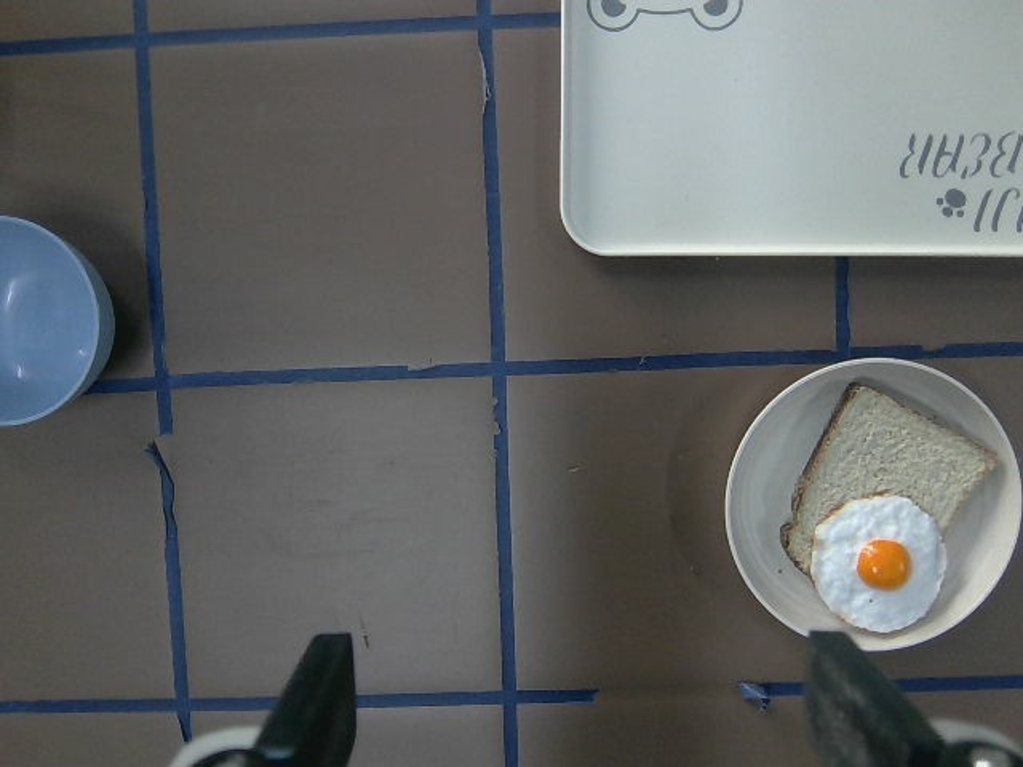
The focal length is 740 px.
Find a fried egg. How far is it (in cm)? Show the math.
Pixel: (879, 547)
Edge pixels: (878, 496), (878, 631)
Span in pixels = 631 - 496 = 135 px
True span ≈ 9.2 cm
Depth = focal length · true span / span in pixels = 740 · 9.2 / 135 = 50.4 cm
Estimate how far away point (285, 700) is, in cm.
11.9
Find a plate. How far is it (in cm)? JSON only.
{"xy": [772, 454], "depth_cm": 51.3}
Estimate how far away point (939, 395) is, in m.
0.494
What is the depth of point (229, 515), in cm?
53.3
